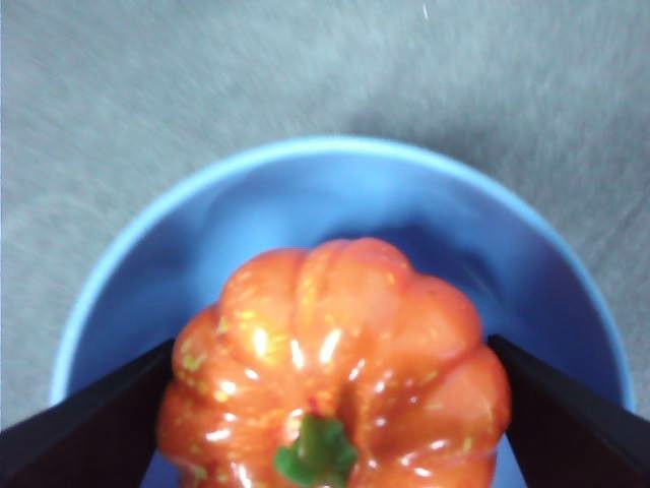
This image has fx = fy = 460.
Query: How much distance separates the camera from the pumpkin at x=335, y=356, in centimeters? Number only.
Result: 8.1
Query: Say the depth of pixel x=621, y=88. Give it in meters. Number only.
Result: 0.161
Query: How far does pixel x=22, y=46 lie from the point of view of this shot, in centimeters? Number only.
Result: 17.6
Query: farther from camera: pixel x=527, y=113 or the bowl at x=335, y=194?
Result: pixel x=527, y=113
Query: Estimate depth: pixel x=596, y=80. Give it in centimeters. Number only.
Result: 16.2
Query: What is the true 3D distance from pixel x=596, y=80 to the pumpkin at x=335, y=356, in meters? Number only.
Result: 0.145
